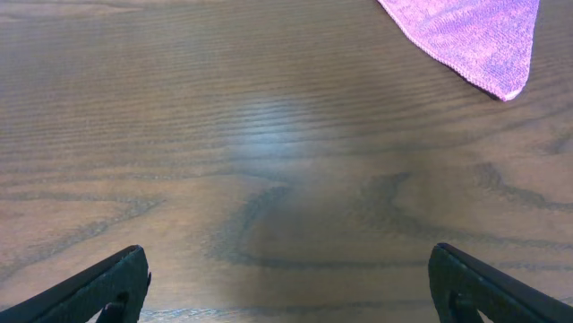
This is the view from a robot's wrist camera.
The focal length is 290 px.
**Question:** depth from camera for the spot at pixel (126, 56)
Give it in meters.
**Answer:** 0.232

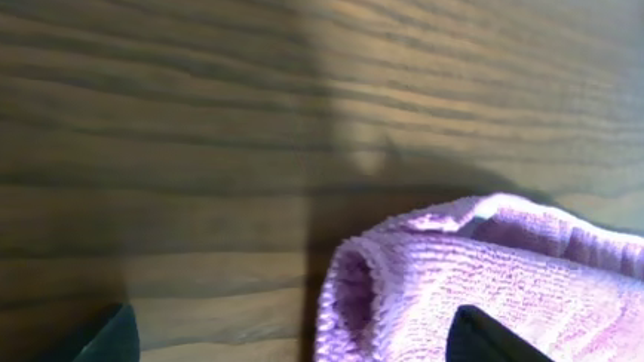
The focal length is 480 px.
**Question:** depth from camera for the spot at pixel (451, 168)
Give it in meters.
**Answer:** 0.169

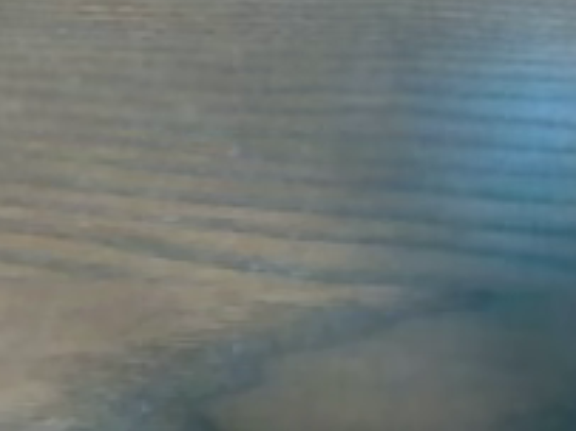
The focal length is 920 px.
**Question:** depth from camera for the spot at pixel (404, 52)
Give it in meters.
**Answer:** 0.243

